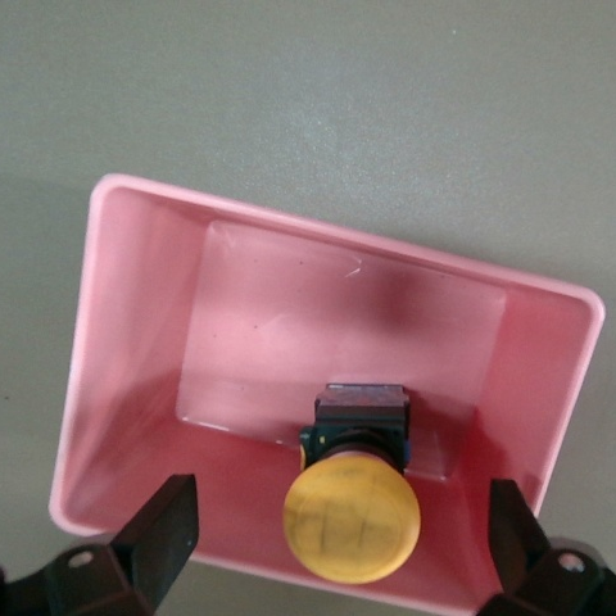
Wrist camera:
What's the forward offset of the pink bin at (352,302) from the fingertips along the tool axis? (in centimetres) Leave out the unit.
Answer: 5.0
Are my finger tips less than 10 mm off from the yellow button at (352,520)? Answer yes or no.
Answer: no
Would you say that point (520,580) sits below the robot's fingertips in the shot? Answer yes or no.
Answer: yes
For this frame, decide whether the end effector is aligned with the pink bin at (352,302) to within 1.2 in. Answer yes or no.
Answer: no
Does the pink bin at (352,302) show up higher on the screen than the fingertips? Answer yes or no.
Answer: yes
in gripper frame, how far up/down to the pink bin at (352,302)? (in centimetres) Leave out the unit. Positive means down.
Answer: -5.8
